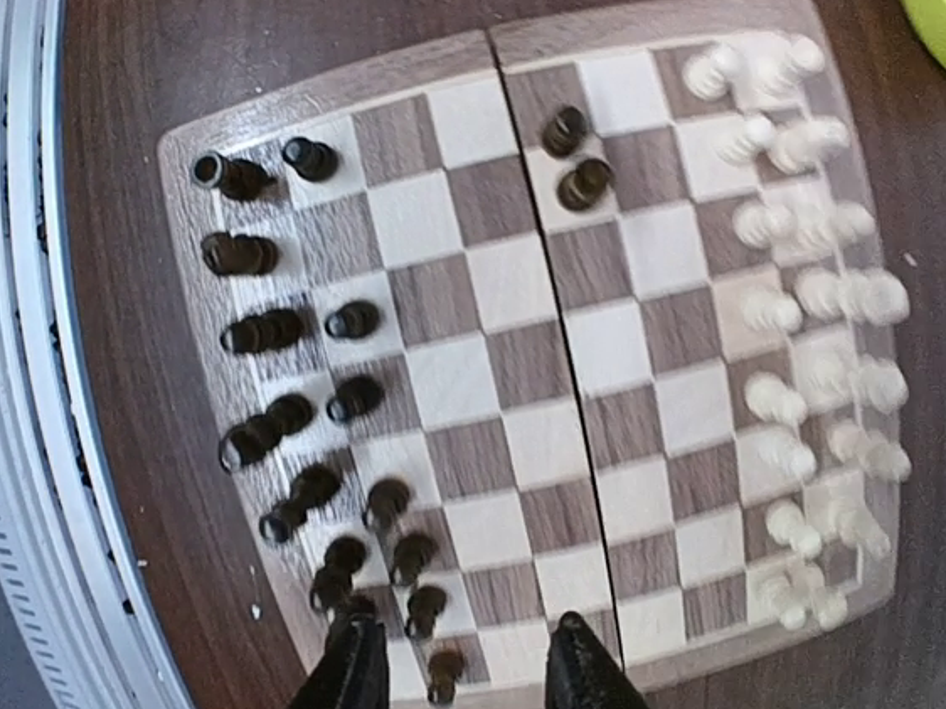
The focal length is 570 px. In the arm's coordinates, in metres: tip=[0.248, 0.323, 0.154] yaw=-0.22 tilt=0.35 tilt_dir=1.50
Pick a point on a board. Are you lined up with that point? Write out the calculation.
Board: at (561, 357)
Going straight down, the gripper lands at: (481, 458)
Gap right in the image ≈ 0.030 m
Gap up in the image ≈ 0.037 m
Image right, in the arm's axes = (cos(yaw), sin(yaw)) = (cos(-0.22), sin(-0.22)) = (0.976, -0.218)
Image up, in the arm's axes = (-sin(yaw), cos(yaw)) = (0.218, 0.976)
Move = gap right · image right + gap up · image up = 0.030 · (0.976, -0.218) + 0.037 · (0.218, 0.976) = (0.037, 0.030) m
Target = tip + move = (0.248, 0.323) + (0.037, 0.030) = (0.285, 0.353) m
Length of the move = √(0.037² + 0.030²) = 0.048 m
Lined up (within 0.02 m)? 0.048 ≥ 0.02, so no
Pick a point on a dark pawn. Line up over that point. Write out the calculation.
Dark pawn: at (310, 159)
Going straight down, the gripper lands at: (481, 458)
Gap right in the image ≈ -0.055 m
Gap up in the image ≈ 0.108 m
Image right, in the arm's axes = (cos(yaw), sin(yaw)) = (cos(-0.22), sin(-0.22)) = (0.976, -0.218)
Image up, in the arm's axes = (-sin(yaw), cos(yaw)) = (0.218, 0.976)
Move = gap right · image right + gap up · image up = -0.055 · (0.976, -0.218) + 0.108 · (0.218, 0.976) = (-0.030, 0.117) m
Target = tip + move = (0.248, 0.323) + (-0.030, 0.117) = (0.218, 0.440) m
Length of the move = √((-0.030)² + 0.117²) = 0.121 m
Already lined up (within 0.02 m)? 0.121 ≥ 0.02, so no
